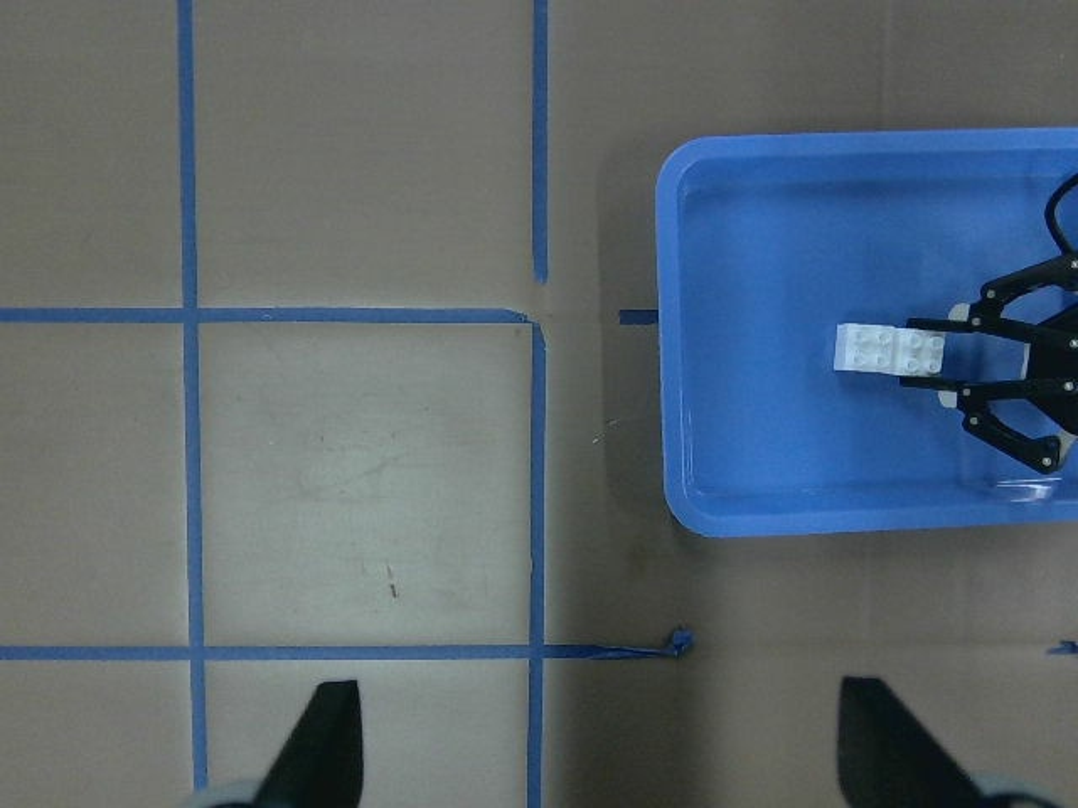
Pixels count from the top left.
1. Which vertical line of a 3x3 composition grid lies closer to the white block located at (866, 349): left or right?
right
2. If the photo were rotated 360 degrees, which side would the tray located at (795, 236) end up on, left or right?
right
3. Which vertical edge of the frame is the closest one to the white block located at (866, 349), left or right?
right
